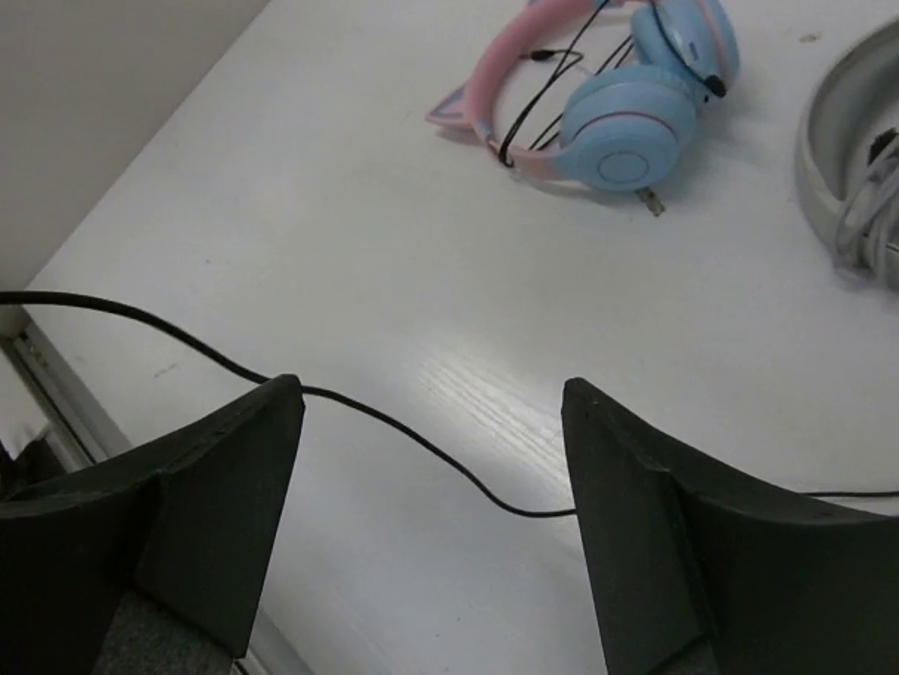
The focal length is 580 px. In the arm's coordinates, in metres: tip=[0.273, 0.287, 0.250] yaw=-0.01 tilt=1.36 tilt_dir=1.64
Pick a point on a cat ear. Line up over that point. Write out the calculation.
Cat ear: at (447, 114)
Where the gripper would land: (590, 516)
Error right in the image: about -0.077 m
Error up in the image: about 0.315 m
Image right, in the arm's axes = (cos(yaw), sin(yaw)) = (cos(-0.01), sin(-0.01)) = (1.000, -0.010)
Image up, in the arm's axes = (-sin(yaw), cos(yaw)) = (0.010, 1.000)
Move = error right * image right + error up * image up = -0.077 * (1.000, -0.010) + 0.315 * (0.010, 1.000) = (-0.074, 0.316) m
Goal = tip + move = (0.273, 0.287) + (-0.074, 0.316) = (0.199, 0.603) m
Length of the move = sqrt((-0.074)^2 + 0.316^2) = 0.325 m
Lined up to begin with (within 0.02 m)? 0.325 >= 0.02, so no
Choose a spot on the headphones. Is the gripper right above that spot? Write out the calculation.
Headphones: at (628, 122)
Where the gripper would land: (590, 516)
Error right in the image: about 0.060 m
Error up in the image: about 0.216 m
Image right, in the arm's axes = (cos(yaw), sin(yaw)) = (cos(-0.01), sin(-0.01)) = (1.000, -0.010)
Image up, in the arm's axes = (-sin(yaw), cos(yaw)) = (0.010, 1.000)
Move = error right * image right + error up * image up = 0.060 * (1.000, -0.010) + 0.216 * (0.010, 1.000) = (0.062, 0.215) m
Goal = tip + move = (0.273, 0.287) + (0.062, 0.215) = (0.335, 0.502) m
Length of the move = sqrt(0.062^2 + 0.215^2) = 0.224 m
Lined up (within 0.02 m)? 0.224 >= 0.02, so no
